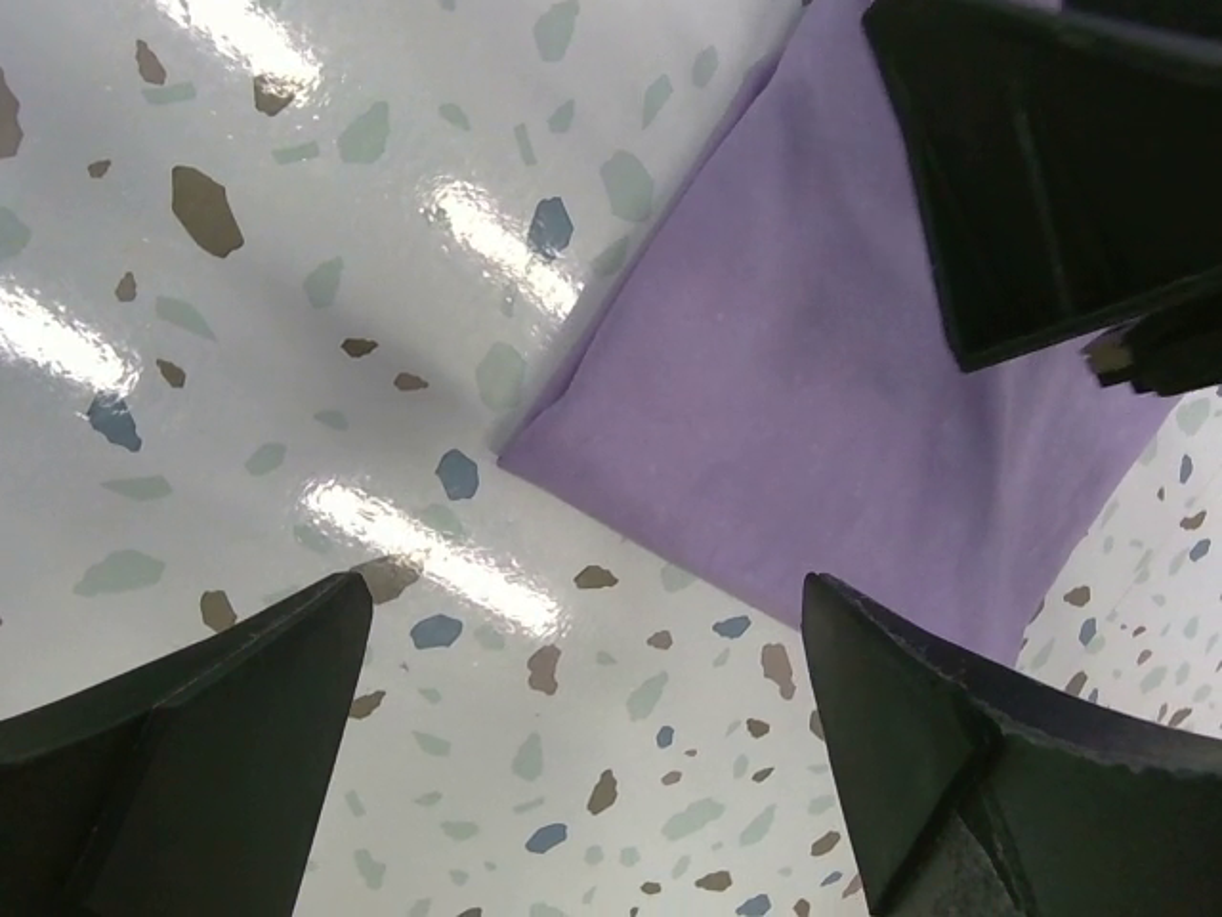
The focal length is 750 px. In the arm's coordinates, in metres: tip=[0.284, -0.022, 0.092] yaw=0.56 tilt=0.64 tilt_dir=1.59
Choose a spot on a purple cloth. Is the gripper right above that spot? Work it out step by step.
Purple cloth: pixel (766, 415)
Spot straight below the gripper: (490, 468)
Gap right in the image ≈ 0.095 m
Gap up in the image ≈ 0.009 m
Image right, in the arm's axes = (cos(yaw), sin(yaw)) = (cos(0.56), sin(0.56)) = (0.847, 0.531)
Image up, in the arm's axes = (-sin(yaw), cos(yaw)) = (-0.531, 0.847)
Move = gap right * image right + gap up * image up = 0.095 * (0.847, 0.531) + 0.009 * (-0.531, 0.847) = (0.076, 0.058) m
Goal = tip + move = (0.284, -0.022) + (0.076, 0.058) = (0.360, 0.036) m
Length of the move = sqrt(0.076^2 + 0.058^2) = 0.096 m
Lined up (within 0.02 m)? 0.096 >= 0.02, so no
